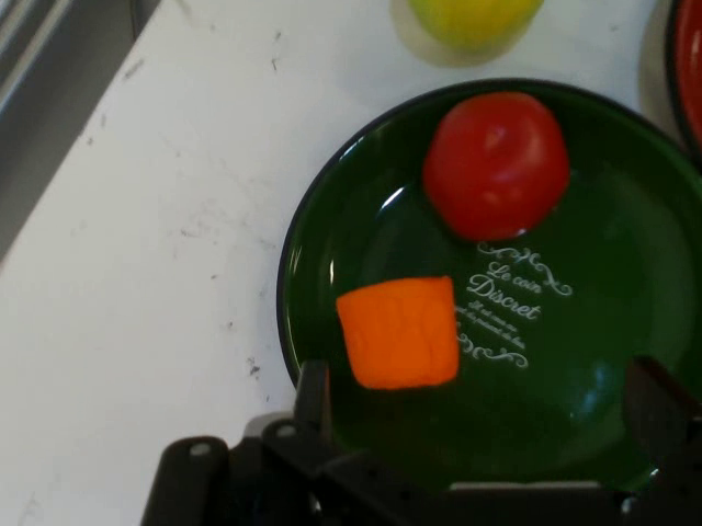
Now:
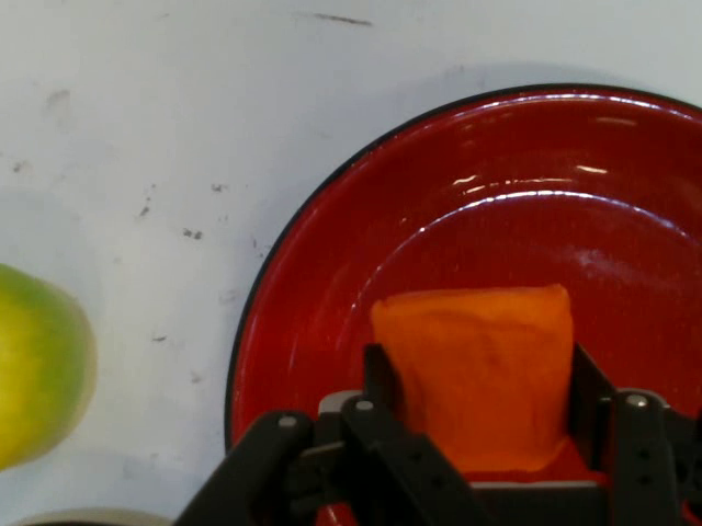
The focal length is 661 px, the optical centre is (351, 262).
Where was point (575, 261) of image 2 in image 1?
out of view
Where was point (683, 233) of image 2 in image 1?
out of view
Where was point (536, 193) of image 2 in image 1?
out of view
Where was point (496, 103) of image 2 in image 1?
out of view
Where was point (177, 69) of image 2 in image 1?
out of view
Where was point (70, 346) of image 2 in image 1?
out of view
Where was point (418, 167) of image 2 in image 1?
out of view
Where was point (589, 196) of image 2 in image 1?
out of view
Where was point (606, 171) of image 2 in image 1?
out of view
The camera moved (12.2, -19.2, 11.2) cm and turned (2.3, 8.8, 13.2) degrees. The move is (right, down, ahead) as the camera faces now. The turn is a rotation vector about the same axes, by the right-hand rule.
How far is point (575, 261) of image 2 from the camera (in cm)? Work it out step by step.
Match in image 1: out of view, so can't triangulate
Depth by eye ~ 27.6 cm
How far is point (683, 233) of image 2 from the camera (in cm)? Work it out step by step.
Match in image 1: out of view, so can't triangulate
Depth by eye ~ 27.3 cm
